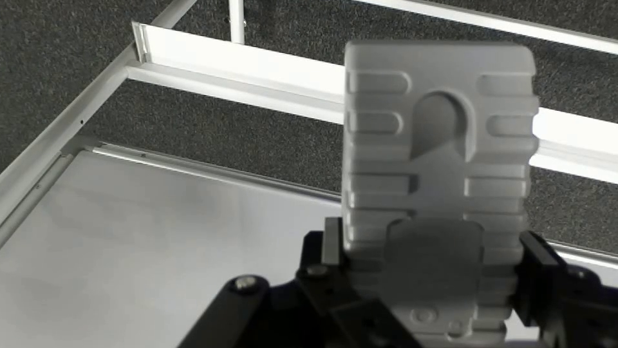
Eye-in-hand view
| sensor-to-grey ribbed whiteboard eraser near (440, 175) distance | 13.3 cm |
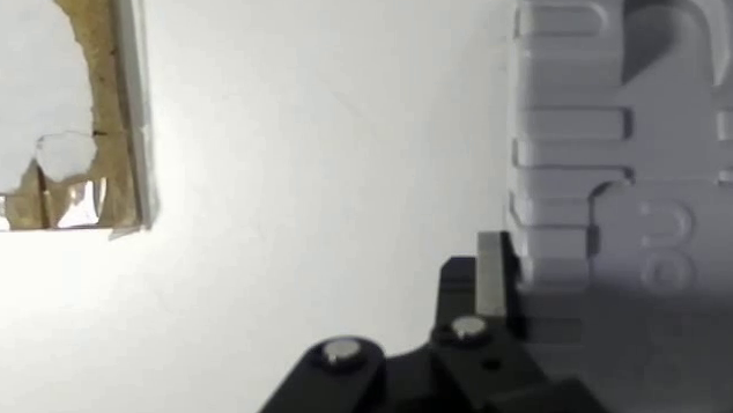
| sensor-to-white desk near (321, 118) distance | 20.9 cm |
